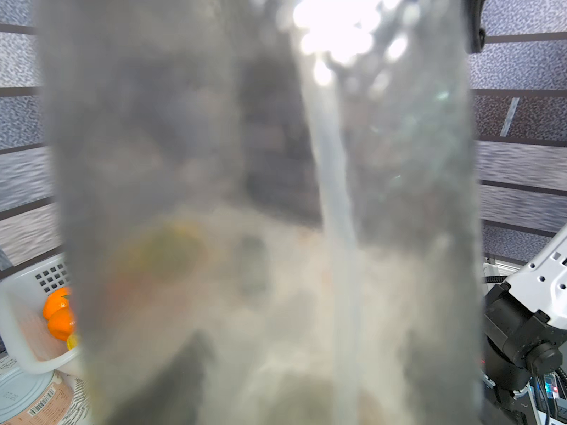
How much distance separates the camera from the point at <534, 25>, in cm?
38.2

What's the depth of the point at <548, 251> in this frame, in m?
0.267

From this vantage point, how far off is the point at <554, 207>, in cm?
46.7

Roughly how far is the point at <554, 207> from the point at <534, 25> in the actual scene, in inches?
13.5

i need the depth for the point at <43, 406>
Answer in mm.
341

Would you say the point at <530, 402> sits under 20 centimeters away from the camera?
No.

